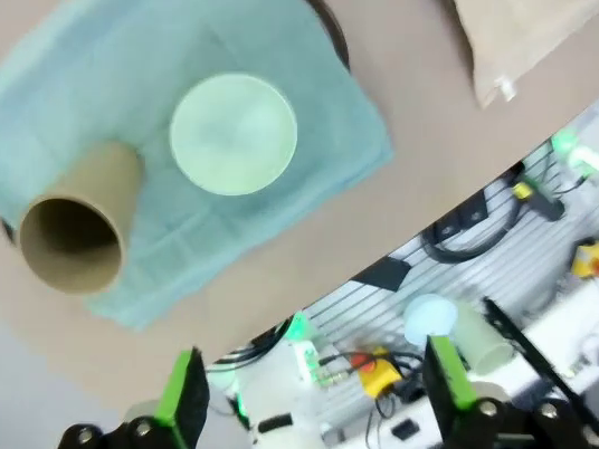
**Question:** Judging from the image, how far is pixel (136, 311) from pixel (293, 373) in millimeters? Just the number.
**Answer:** 320

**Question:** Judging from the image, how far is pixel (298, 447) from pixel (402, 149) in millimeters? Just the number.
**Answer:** 450

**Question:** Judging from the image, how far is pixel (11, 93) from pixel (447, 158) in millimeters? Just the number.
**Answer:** 495

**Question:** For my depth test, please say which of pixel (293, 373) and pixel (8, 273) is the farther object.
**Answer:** pixel (293, 373)

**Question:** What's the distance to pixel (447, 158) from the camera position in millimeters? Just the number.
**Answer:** 474

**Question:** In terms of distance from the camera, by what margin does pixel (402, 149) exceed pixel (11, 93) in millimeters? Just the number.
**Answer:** 142

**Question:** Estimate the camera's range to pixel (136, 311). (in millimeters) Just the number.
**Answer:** 471

